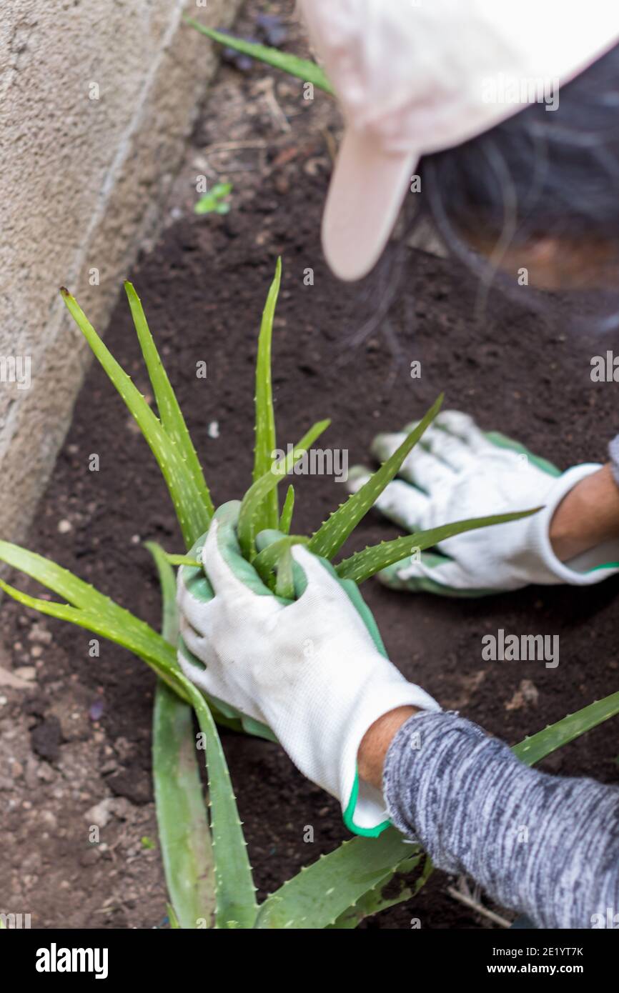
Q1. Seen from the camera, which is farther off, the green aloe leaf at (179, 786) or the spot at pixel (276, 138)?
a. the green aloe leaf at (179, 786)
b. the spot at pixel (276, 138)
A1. b. the spot at pixel (276, 138)

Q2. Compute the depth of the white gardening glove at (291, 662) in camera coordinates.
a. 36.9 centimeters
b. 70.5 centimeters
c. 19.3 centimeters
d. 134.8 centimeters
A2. b. 70.5 centimeters

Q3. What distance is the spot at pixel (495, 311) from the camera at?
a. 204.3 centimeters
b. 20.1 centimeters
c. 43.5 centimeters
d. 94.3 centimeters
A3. d. 94.3 centimeters

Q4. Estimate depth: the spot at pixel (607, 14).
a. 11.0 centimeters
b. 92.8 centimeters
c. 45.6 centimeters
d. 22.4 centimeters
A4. c. 45.6 centimeters

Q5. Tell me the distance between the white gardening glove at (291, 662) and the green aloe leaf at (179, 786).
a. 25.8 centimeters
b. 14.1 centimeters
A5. b. 14.1 centimeters

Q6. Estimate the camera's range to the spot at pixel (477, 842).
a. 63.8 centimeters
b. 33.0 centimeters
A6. a. 63.8 centimeters

